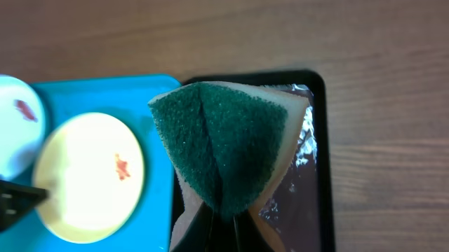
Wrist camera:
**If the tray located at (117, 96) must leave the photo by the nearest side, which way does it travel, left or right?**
left

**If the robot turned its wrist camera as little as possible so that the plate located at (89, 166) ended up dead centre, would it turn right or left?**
left

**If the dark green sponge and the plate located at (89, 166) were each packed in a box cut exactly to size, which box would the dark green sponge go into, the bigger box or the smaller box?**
the smaller box

